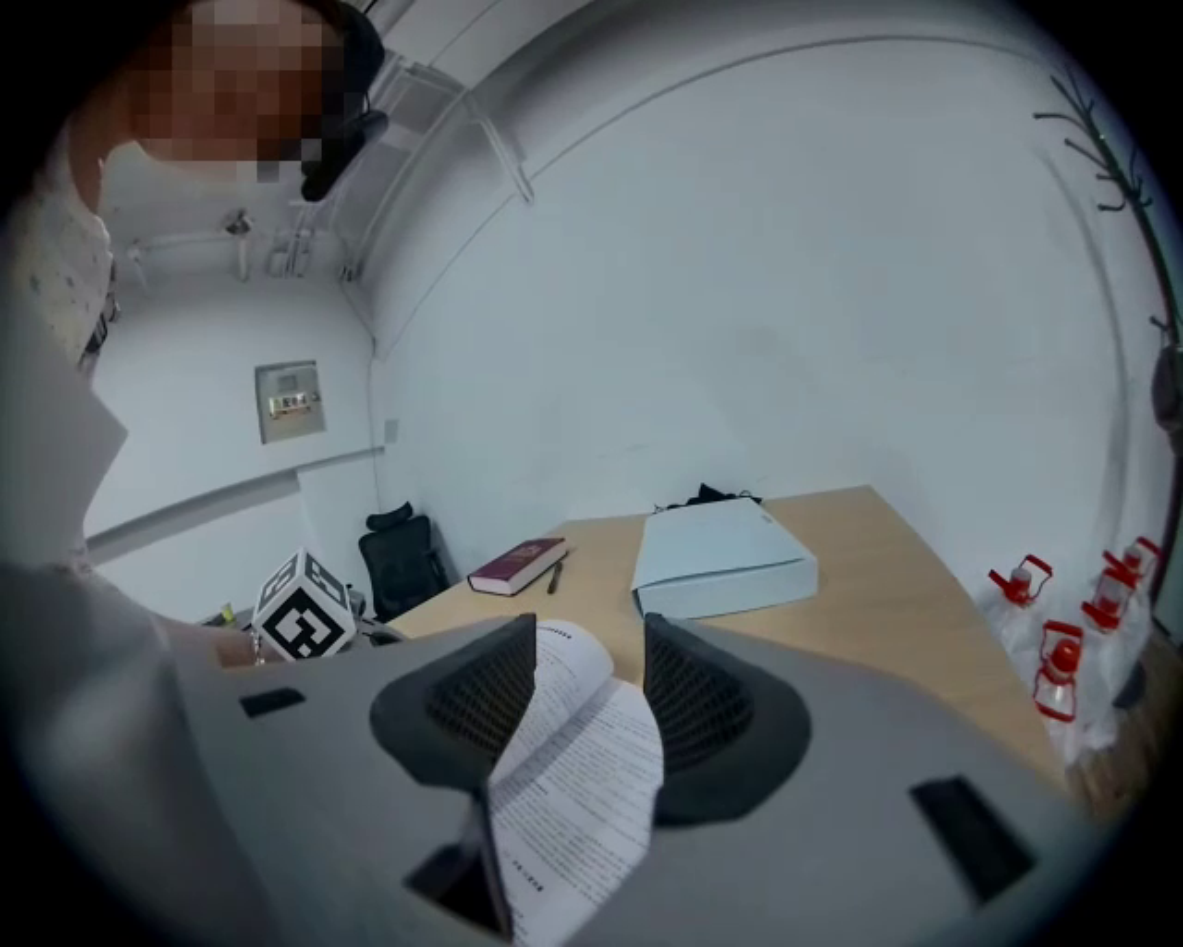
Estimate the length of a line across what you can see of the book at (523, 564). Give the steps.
Real size: about 23.9 cm
Opposite edges: (480, 591), (564, 540)
Apparent size = sqrt((564 - 480)^2 + (591 - 540)^2) = 98 px
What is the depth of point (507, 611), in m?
0.504
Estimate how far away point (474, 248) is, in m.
1.004
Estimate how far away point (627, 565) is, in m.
0.573
